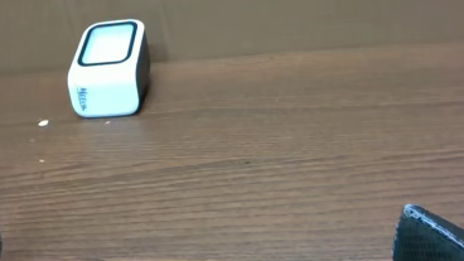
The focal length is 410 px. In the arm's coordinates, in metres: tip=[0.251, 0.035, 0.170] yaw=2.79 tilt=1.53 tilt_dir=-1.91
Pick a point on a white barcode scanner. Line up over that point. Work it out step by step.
White barcode scanner: at (110, 71)
Where the gripper would land: below the image
Offset right in the image ≈ -0.127 m
Offset up in the image ≈ 0.381 m
Image right, in the arm's axes = (cos(yaw), sin(yaw)) = (cos(2.79), sin(2.79)) = (-0.939, 0.344)
Image up, in the arm's axes = (-sin(yaw), cos(yaw)) = (-0.344, -0.939)
Move = offset right × image right + offset up × image up = -0.127 × (-0.939, 0.344) + 0.381 × (-0.344, -0.939) = (-0.012, -0.401) m
New position = tip + move = (0.251, 0.035) + (-0.012, -0.401) = (0.239, -0.366) m
Distance to move = √((-0.012)² + (-0.401)²) = 0.401 m
Lined up to begin with (within 0.02 m)? 0.401 ≥ 0.02, so no
